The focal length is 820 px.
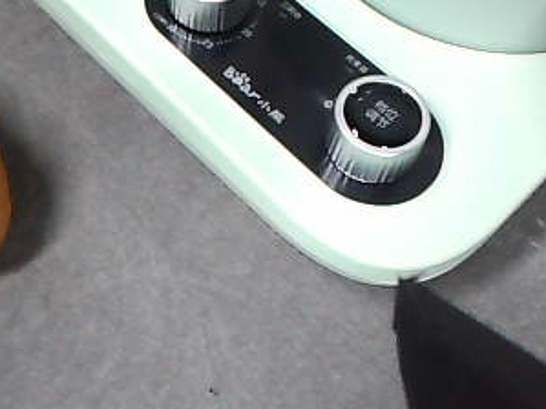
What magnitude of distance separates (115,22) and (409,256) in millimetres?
140

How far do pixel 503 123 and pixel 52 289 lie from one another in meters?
0.183

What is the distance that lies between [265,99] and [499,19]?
8.9 cm

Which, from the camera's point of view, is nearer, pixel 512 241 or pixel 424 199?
pixel 424 199

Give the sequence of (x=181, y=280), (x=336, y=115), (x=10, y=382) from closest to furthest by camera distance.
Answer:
(x=336, y=115), (x=10, y=382), (x=181, y=280)

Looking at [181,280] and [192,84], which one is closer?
[192,84]

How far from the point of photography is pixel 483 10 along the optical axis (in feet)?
0.998

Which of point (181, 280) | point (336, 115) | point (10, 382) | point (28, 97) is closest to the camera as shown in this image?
point (336, 115)

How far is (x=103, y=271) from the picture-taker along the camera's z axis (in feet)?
1.081

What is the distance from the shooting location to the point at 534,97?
32.0 centimetres

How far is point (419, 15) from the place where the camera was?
31.8 cm

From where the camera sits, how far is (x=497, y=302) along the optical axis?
0.346 metres

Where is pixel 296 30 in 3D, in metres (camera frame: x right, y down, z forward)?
(0.010, -0.068, 0.320)

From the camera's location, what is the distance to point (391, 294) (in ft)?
1.120

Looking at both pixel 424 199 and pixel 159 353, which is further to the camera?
pixel 159 353

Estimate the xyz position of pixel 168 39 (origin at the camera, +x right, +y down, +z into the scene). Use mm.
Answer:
(-40, -64, 311)

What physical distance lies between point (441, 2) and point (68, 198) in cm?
16.7

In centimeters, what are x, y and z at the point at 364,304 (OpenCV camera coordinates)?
(3.5, 3.9, 33.8)

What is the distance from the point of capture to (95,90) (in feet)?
1.189

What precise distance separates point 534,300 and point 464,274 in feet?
0.090

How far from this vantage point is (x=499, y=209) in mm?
301

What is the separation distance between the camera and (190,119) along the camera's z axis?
302mm
